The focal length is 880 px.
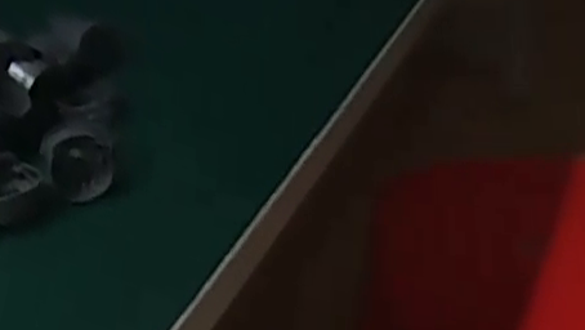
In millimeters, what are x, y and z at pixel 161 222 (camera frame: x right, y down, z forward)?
(-55, 24, 372)

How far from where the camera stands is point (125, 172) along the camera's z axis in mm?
371

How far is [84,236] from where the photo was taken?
359mm

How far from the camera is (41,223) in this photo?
0.35 m

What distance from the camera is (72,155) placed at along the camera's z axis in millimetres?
355

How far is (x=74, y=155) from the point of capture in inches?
14.00

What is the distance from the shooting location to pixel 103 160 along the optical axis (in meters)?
0.36

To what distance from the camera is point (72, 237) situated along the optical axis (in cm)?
35.7

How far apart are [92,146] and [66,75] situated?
8.3cm

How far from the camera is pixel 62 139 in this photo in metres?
0.35

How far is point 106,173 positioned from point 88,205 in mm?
15

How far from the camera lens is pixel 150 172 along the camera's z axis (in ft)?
1.24

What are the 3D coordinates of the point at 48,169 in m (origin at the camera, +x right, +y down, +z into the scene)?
(-0.096, 0.002, 0.346)

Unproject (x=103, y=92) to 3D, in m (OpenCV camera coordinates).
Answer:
(-0.091, -0.035, 0.424)
